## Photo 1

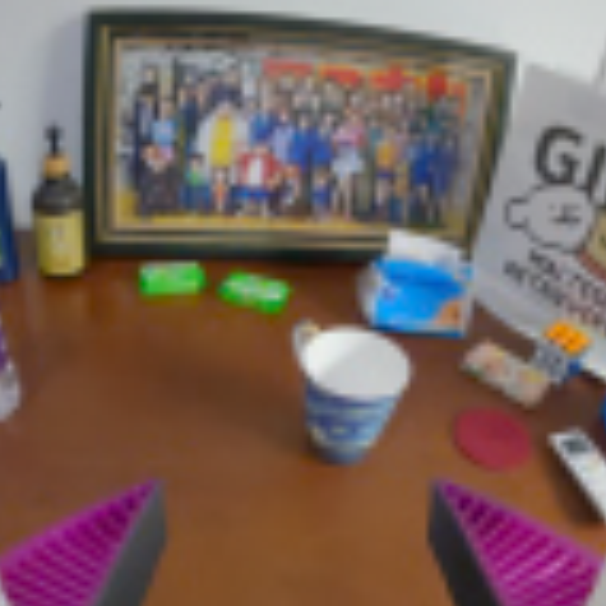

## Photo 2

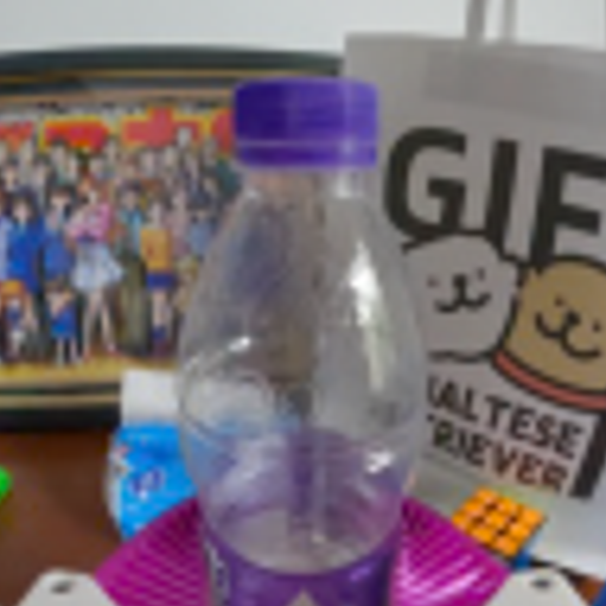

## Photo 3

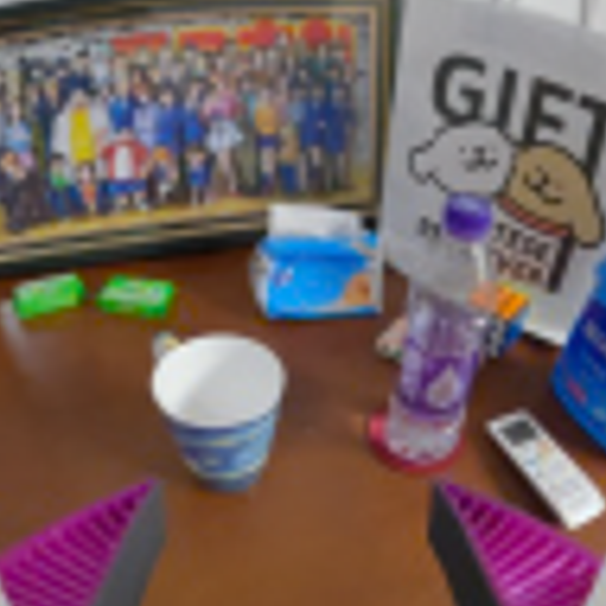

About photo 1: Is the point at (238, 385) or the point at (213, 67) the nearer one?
The point at (238, 385)
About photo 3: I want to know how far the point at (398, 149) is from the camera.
About 619 millimeters
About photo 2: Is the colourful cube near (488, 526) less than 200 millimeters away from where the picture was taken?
Nope
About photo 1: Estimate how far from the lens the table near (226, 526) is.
About 449 millimeters
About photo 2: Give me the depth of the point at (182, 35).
About 492 millimeters
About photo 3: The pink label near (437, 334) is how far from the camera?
About 371 millimeters
